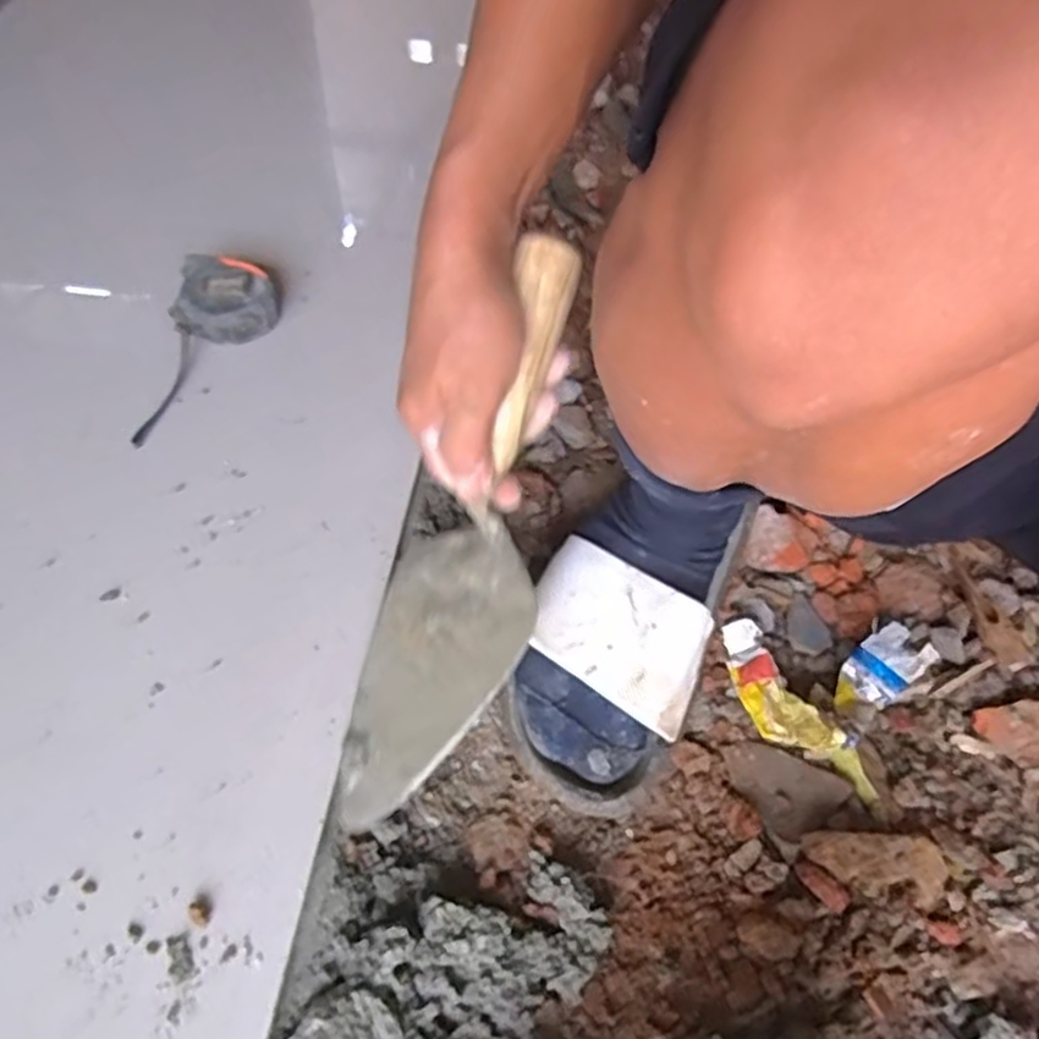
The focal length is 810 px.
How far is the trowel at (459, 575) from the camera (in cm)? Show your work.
Opposite edges: (565, 242), (368, 829)
Real span ≈ 31.7 cm
Span in the image = sqrt((565 - 368)^2 + (829 - 242)^2) = 619 px
Distance = focal length * real span / span in the image = 810 * 31.7 / 619 = 41.5 cm
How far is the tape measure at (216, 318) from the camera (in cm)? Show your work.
Opposite edges: (196, 253), (138, 447)
Real span ≈ 14.7 cm
Span in the image = sqrt((196 - 138)^2 + (447 - 253)^2) = 202 px
Distance = focal length * real span / span in the image = 810 * 14.7 / 202 = 58.9 cm
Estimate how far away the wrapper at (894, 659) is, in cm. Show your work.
Opposite edges: (837, 706), (910, 633)
Real span ≈ 6.3 cm
Span in the image = sqrt((910 - 837)^2 + (706 - 633)^2) = 103 px
Distance = focal length * real span / span in the image = 810 * 6.3 / 103 = 49.5 cm
